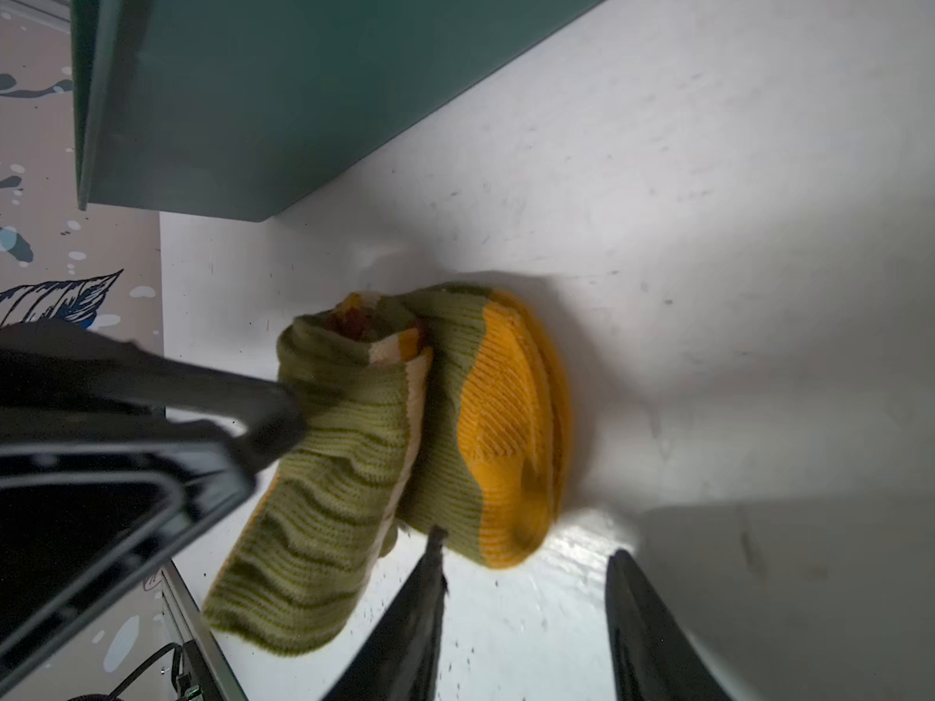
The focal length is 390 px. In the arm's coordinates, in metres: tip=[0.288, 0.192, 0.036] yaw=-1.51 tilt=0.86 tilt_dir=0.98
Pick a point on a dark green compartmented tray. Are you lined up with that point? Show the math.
Dark green compartmented tray: at (232, 100)
Going straight down, the gripper lands at: (576, 535)
Offset right in the picture ≈ -0.084 m
Offset up in the picture ≈ 0.121 m
Picture right, in the arm's axes = (cos(yaw), sin(yaw)) = (cos(-1.51), sin(-1.51)) = (0.061, -0.998)
Picture up, in the arm's axes = (-sin(yaw), cos(yaw)) = (0.998, 0.061)
Move = offset right · picture right + offset up · picture up = -0.084 · (0.061, -0.998) + 0.121 · (0.998, 0.061) = (0.116, 0.091) m
New position = tip + move = (0.288, 0.192) + (0.116, 0.091) = (0.404, 0.283) m
Length of the move = √(0.116² + 0.091²) = 0.147 m
Lined up (within 0.02 m)? 0.147 ≥ 0.02, so no
